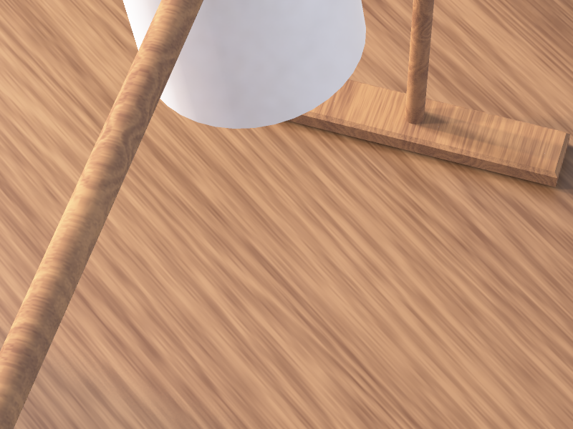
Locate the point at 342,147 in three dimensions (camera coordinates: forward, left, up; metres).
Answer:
(1.047, -0.029, 0.035)

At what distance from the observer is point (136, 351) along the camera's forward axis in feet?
3.208

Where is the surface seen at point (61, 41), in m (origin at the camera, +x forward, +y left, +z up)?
(1.089, 0.122, 0.095)

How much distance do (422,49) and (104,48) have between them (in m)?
0.192

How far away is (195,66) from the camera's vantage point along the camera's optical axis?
688 mm

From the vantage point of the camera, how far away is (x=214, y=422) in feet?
3.134

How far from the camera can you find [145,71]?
502 millimetres

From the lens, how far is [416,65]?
1000mm

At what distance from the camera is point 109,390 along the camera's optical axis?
96.5 cm

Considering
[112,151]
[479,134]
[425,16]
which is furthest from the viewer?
[479,134]

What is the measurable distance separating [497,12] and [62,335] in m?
0.306

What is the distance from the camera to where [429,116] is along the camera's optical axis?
1.043 m

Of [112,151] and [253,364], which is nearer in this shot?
[112,151]

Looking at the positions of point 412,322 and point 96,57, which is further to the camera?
point 96,57

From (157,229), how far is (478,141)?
17.2 cm

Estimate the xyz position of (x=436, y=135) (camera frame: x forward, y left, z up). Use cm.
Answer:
(103.6, -7.8, 4.1)

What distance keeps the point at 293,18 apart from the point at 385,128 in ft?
1.213

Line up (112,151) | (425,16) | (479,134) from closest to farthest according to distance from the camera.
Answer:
(112,151), (425,16), (479,134)

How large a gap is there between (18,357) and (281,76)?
0.257m

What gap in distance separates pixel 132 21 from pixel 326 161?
1.161 ft

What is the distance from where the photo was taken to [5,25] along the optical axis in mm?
1095

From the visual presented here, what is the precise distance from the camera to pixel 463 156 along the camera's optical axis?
1.033 m
